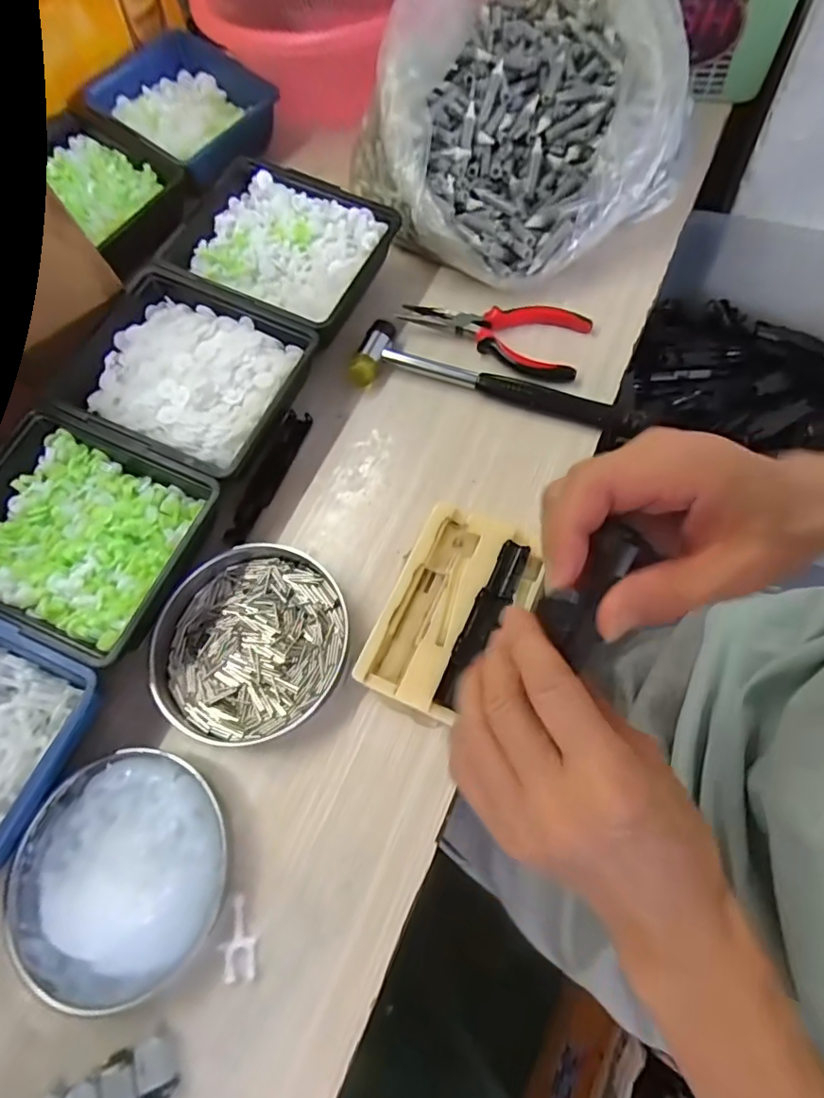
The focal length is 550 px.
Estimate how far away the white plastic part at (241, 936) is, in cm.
31.4
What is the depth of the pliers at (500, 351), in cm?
46.0
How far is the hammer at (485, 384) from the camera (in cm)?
43.6
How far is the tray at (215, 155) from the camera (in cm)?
59.3
